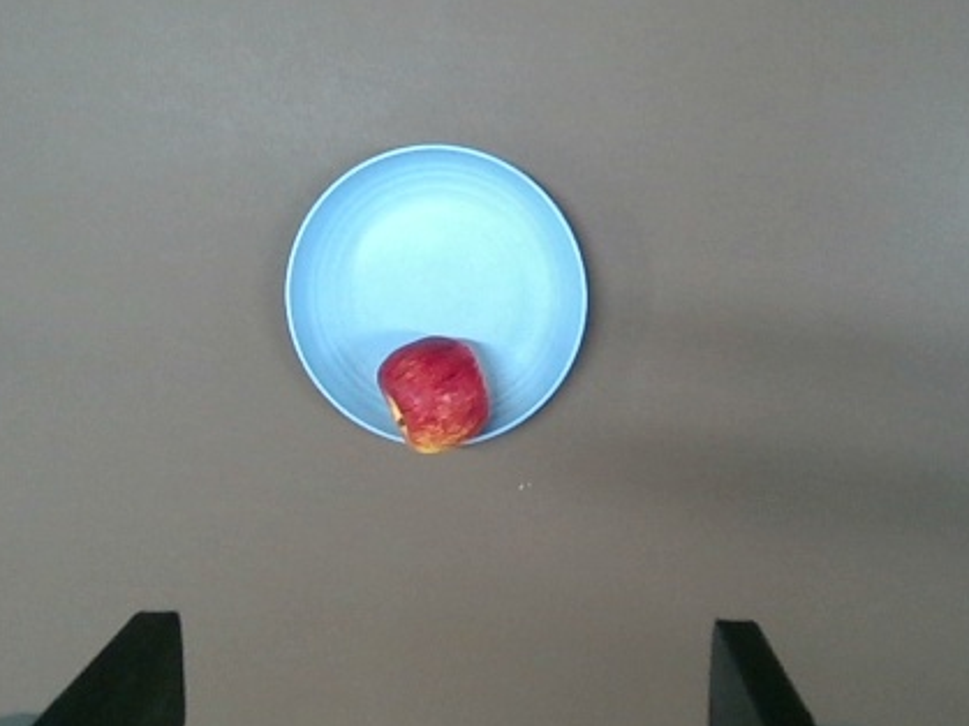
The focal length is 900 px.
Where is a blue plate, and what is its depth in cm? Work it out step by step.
Position in the image: (433, 241)
Edges: (287, 293), (586, 293)
Apparent size = 586 - 287 = 299 px
Actual size: about 19.9 cm
Depth = focal length * actual size / apparent size = 900 * 19.9 / 299 = 59.9 cm
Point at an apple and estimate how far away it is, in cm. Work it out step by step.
Position in the image: (433, 382)
Edges: (414, 343), (460, 442)
Apparent size = sqrt((460 - 414)^2 + (442 - 343)^2) = 109 px
Actual size: about 6.8 cm
Depth = focal length * actual size / apparent size = 900 * 6.8 / 109 = 56.1 cm
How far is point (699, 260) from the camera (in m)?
0.602
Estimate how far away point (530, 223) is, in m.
0.595
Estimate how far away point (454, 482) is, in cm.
63.6
